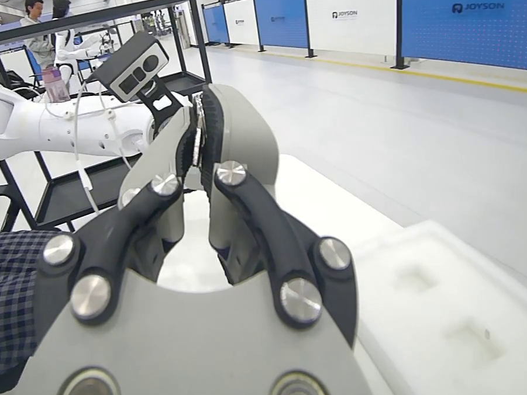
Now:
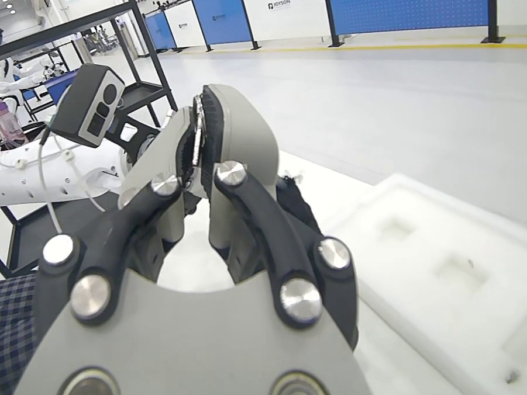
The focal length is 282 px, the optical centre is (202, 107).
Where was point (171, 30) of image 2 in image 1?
[227, 25]
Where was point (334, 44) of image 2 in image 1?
[398, 66]
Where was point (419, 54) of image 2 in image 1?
[490, 93]
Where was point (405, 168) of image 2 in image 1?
[447, 214]
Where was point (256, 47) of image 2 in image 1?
[311, 55]
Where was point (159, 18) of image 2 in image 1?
[217, 11]
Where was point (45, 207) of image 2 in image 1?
[77, 173]
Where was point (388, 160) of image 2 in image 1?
[430, 202]
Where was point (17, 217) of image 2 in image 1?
[52, 175]
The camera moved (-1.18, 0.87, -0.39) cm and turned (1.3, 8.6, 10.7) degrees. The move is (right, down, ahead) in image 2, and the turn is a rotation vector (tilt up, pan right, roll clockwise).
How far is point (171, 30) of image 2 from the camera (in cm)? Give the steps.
Same point in image 1: (227, 25)
Lens distortion: small
Without the rotation = (227, 25) rotated by (-1.3, -8.6, -10.7) degrees = (170, 32)
Disparity in y = 32 - 30 = 2 px, too small to triangulate
Estimated depth ≈ 635.9 cm
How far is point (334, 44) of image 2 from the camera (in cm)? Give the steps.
Same point in image 1: (398, 66)
Lens distortion: too large to triangulate
Estimated depth ≈ 366.0 cm
